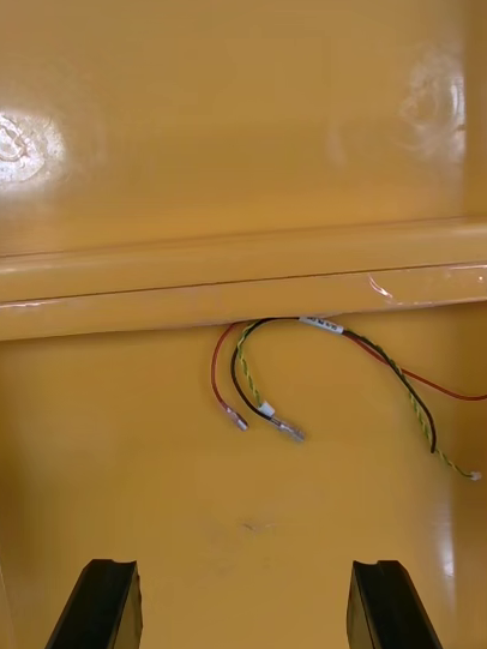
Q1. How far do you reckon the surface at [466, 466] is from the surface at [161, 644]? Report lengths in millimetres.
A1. It's about 218 millimetres.

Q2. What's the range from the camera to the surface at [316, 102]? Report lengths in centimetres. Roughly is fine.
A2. The surface at [316, 102] sits about 24 centimetres away.

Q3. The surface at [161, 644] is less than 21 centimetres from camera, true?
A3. nope

